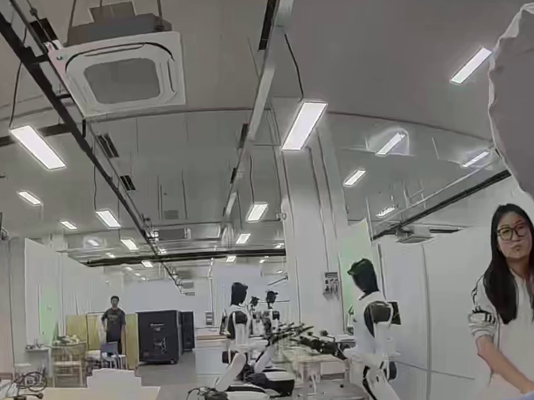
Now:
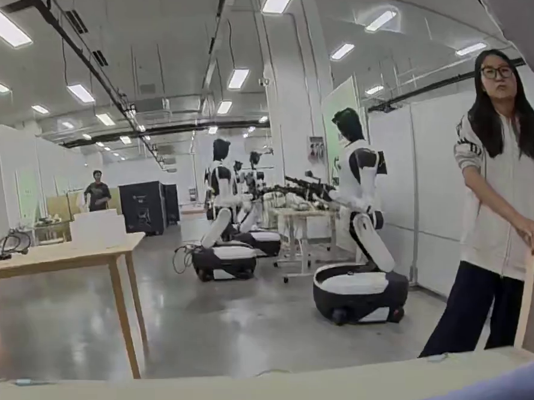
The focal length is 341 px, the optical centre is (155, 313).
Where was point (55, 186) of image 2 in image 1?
[75, 305]
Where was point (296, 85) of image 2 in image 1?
[311, 218]
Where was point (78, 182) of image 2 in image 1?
[97, 304]
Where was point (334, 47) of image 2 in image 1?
[347, 175]
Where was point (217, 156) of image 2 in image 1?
[234, 301]
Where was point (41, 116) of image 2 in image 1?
[68, 231]
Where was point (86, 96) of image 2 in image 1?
[112, 221]
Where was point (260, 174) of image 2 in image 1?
[276, 314]
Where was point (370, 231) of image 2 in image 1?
[383, 383]
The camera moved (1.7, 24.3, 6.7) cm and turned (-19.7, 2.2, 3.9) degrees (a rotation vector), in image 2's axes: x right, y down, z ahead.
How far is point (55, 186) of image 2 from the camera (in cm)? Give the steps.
Match in image 1: (75, 305)
Lens distortion: too large to triangulate
Depth by eye: about 715.6 cm
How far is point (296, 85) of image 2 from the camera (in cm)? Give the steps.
Match in image 1: (311, 218)
Lens distortion: too large to triangulate
Depth by eye: about 451.9 cm
